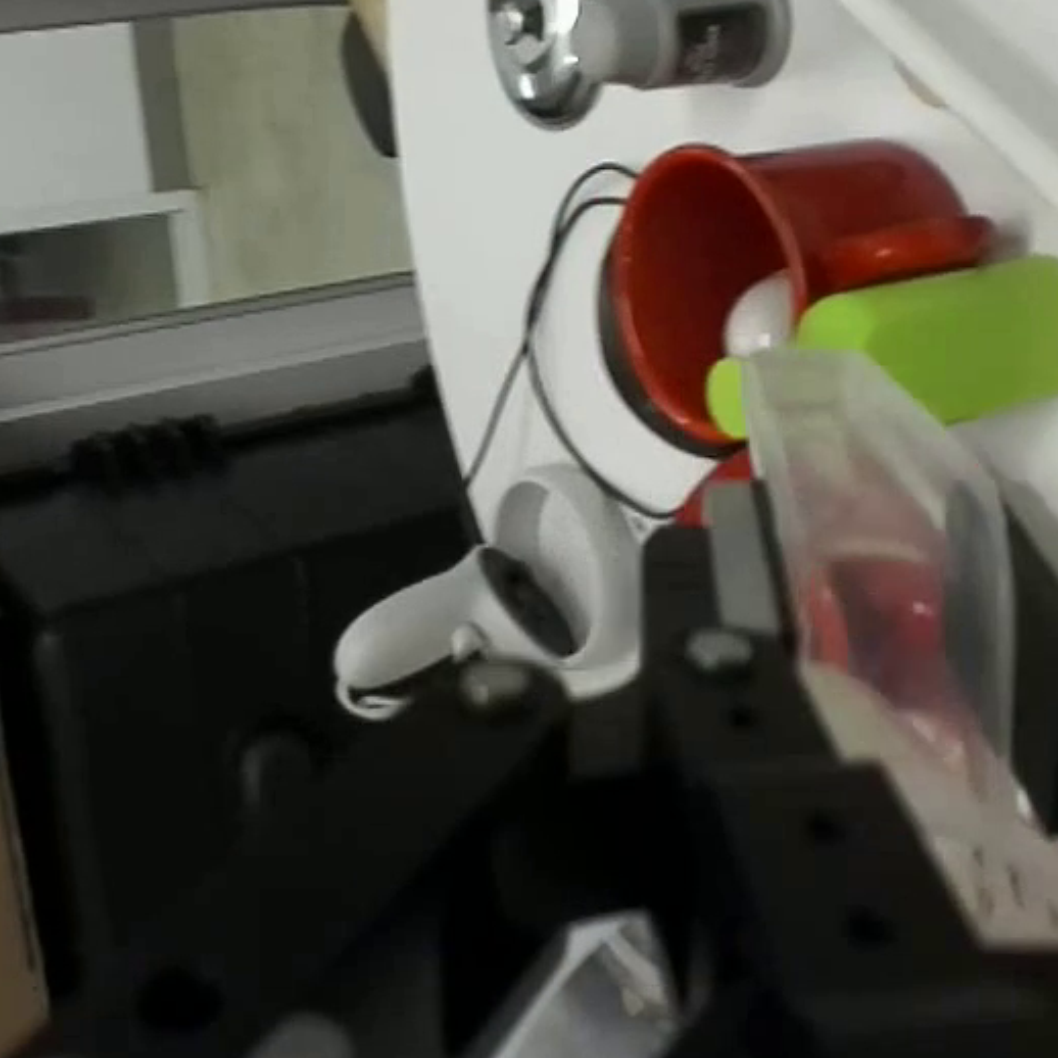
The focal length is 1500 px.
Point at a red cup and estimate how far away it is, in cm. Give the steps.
Position in the image: (844, 217)
Endpoints: (617, 360), (901, 146)
Apparent size = √((901 - 617)² + (360 - 146)²) = 356 px
Real size ≈ 11.4 cm
Distance from the camera = focal length · real size / apparent size = 1500 · 11.4 / 356 = 48.0 cm
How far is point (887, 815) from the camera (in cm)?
9.9
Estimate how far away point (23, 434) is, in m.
1.124
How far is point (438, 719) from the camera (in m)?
0.116
